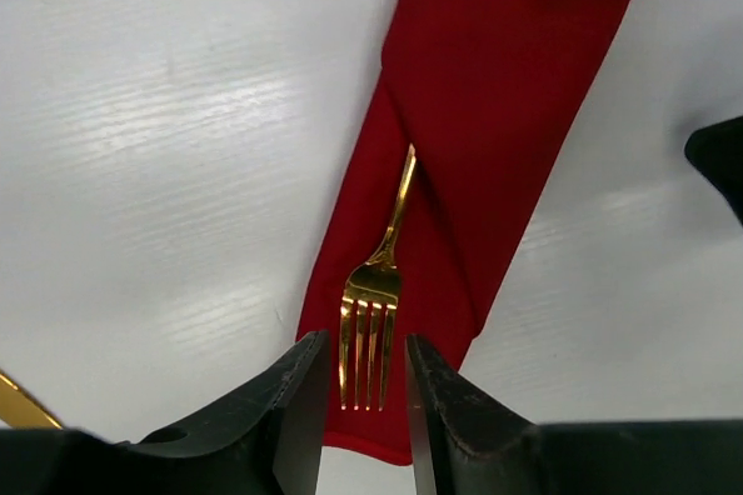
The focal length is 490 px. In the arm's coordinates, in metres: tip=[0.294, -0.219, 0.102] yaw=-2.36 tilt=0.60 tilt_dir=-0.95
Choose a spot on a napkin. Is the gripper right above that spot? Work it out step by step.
Napkin: pixel (490, 63)
Spot straight below the gripper: (353, 273)
Offset right in the picture ≈ 0.058 m
Offset up in the picture ≈ 0.088 m
Picture right, in the arm's axes = (cos(yaw), sin(yaw)) = (cos(-2.36), sin(-2.36)) = (-0.710, -0.704)
Picture up, in the arm's axes = (-sin(yaw), cos(yaw)) = (0.704, -0.710)
Move = offset right * picture right + offset up * picture up = 0.058 * (-0.710, -0.704) + 0.088 * (0.704, -0.710) = (0.021, -0.103) m
New position = tip + move = (0.294, -0.219) + (0.021, -0.103) = (0.315, -0.322) m
Length of the move = sqrt(0.021^2 + (-0.103)^2) = 0.105 m
Lined up (within 0.02 m)? 0.105 >= 0.02, so no
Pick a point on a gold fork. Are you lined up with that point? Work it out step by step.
Gold fork: pixel (4, 399)
Spot straight below the gripper: (353, 273)
Offset right in the picture ≈ -0.172 m
Offset up in the picture ≈ -0.061 m
Picture right, in the arm's axes = (cos(yaw), sin(yaw)) = (cos(-2.36), sin(-2.36)) = (-0.710, -0.704)
Picture up, in the arm's axes = (-sin(yaw), cos(yaw)) = (0.704, -0.710)
Move = offset right * picture right + offset up * picture up = -0.172 * (-0.710, -0.704) + (-0.061) * (0.704, -0.710) = (0.079, 0.164) m
New position = tip + move = (0.294, -0.219) + (0.079, 0.164) = (0.373, -0.055) m
Length of the move = sqrt(0.079^2 + 0.164^2) = 0.182 m
Lined up (within 0.02 m)? 0.182 >= 0.02, so no
